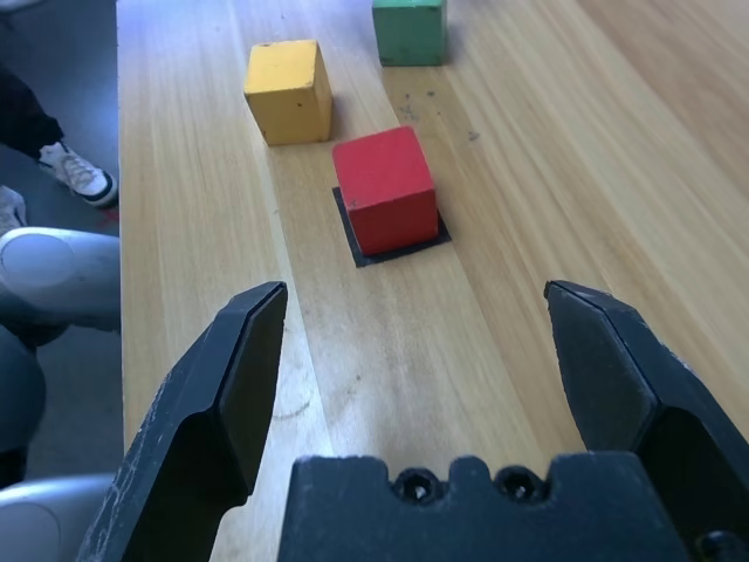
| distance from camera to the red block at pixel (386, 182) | 20.8 centimeters |
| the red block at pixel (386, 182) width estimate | 4.0 centimeters |
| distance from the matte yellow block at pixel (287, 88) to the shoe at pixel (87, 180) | 136.3 centimeters |
